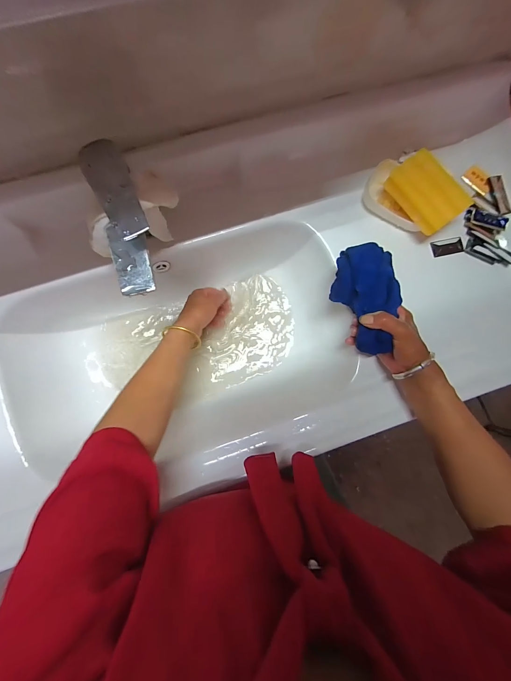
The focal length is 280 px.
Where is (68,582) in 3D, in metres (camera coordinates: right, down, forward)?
(-0.124, 0.160, 0.183)

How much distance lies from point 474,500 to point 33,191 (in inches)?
26.64

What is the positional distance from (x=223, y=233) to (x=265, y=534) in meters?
0.40

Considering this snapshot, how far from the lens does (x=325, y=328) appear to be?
485mm

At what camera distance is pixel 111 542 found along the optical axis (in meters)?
0.21

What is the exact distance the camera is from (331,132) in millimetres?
405

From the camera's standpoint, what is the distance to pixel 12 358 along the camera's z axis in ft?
1.40

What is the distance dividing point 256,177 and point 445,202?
10.92 inches

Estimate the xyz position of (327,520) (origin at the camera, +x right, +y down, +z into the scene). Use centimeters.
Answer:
(6.2, 15.4, 23.7)

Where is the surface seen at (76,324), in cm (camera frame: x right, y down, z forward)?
(-32.3, -2.9, 49.8)

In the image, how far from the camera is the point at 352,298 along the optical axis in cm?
36.7

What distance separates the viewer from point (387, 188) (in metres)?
0.42

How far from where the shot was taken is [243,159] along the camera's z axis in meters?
0.40

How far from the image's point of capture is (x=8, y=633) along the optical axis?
16.0cm

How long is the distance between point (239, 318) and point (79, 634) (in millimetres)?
439

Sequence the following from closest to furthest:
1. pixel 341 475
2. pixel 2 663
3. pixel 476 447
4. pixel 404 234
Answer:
1. pixel 2 663
2. pixel 476 447
3. pixel 404 234
4. pixel 341 475

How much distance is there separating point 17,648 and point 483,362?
0.62 meters

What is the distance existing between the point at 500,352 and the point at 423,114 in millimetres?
401

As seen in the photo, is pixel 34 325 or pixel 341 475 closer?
pixel 34 325

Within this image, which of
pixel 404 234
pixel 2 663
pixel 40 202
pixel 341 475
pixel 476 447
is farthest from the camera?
pixel 341 475

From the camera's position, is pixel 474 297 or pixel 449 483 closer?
pixel 449 483

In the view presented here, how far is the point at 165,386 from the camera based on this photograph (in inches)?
13.92

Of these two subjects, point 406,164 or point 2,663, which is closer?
point 2,663
